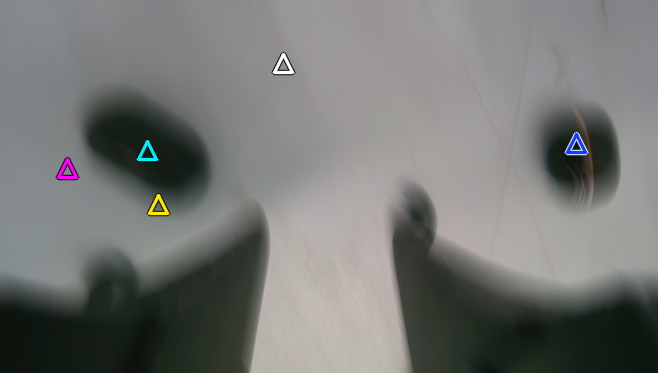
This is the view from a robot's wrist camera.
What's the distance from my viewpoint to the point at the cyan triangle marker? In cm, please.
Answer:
17.4
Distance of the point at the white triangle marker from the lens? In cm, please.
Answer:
20.0
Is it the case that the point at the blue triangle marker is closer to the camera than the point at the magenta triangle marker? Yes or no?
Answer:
No
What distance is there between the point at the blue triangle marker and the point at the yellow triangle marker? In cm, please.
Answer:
26.6
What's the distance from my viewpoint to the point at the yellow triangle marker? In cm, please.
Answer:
19.5
